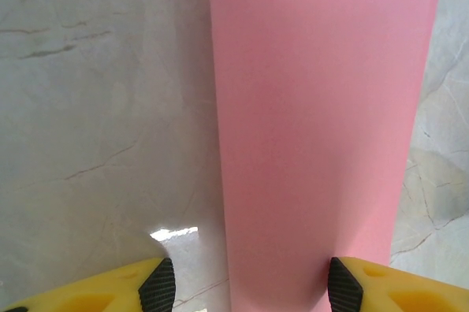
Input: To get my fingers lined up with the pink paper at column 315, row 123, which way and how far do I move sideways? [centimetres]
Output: 2.0 cm to the right to line up with the pink paper at column 315, row 123.
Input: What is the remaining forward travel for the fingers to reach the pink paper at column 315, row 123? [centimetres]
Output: Around 2.2 cm forward.
